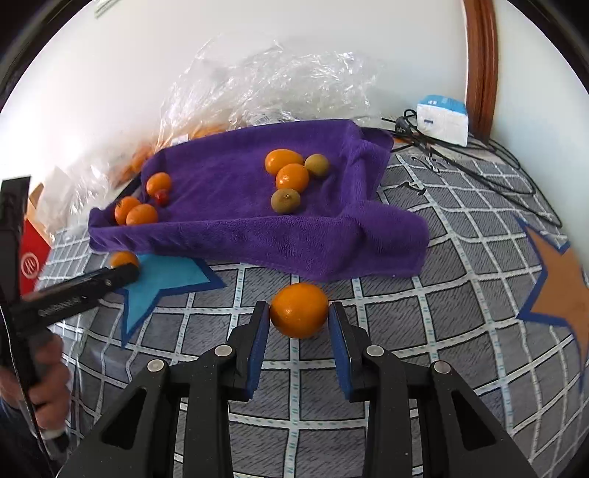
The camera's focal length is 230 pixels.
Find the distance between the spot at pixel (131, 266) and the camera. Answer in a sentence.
The spot at pixel (131, 266) appears at a camera distance of 17 centimetres.
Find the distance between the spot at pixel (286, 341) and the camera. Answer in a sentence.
The spot at pixel (286, 341) appears at a camera distance of 13 centimetres.
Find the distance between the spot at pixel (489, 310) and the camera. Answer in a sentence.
The spot at pixel (489, 310) appears at a camera distance of 11 centimetres.
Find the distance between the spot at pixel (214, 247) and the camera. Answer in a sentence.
The spot at pixel (214, 247) appears at a camera distance of 17 centimetres.
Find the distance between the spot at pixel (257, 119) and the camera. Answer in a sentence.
The spot at pixel (257, 119) appears at a camera distance of 32 centimetres.
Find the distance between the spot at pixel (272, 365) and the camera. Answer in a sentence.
The spot at pixel (272, 365) appears at a camera distance of 12 centimetres.
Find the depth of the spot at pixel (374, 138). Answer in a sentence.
The picture puts the spot at pixel (374, 138) at a depth of 26 centimetres.
